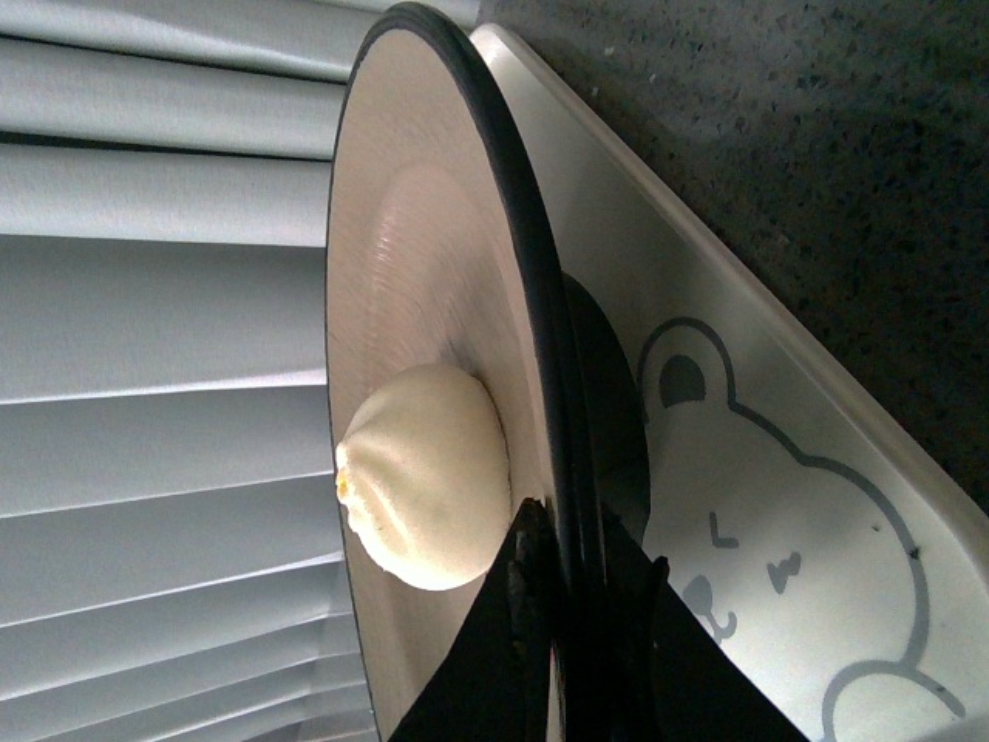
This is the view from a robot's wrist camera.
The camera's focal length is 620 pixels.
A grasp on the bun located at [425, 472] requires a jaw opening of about 45 mm.
